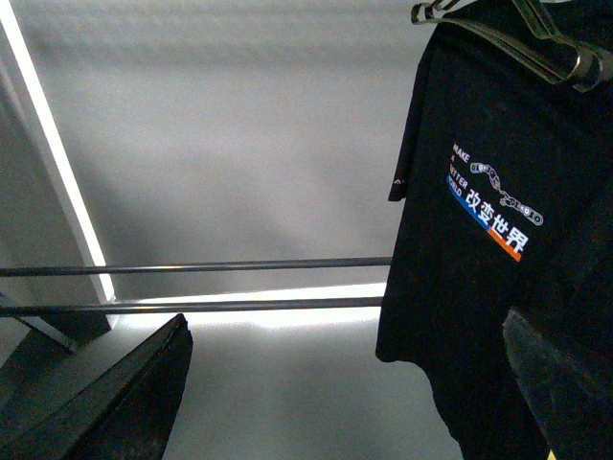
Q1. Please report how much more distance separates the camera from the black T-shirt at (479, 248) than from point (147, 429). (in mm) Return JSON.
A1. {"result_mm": 517}

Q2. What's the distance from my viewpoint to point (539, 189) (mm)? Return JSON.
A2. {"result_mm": 446}

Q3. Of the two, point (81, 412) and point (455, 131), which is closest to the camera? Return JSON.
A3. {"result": "point (81, 412)"}

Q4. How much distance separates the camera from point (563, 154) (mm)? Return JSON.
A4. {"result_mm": 403}

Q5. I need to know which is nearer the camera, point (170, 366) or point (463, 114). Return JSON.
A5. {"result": "point (170, 366)"}

